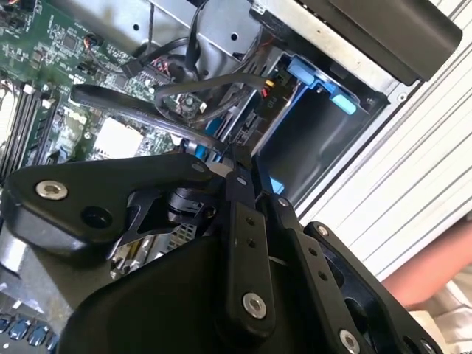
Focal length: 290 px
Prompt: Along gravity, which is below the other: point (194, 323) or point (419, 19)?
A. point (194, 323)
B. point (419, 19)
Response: B

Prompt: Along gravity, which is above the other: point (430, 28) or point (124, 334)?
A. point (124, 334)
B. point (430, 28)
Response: A

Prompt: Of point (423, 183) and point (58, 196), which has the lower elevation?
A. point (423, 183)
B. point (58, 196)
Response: A

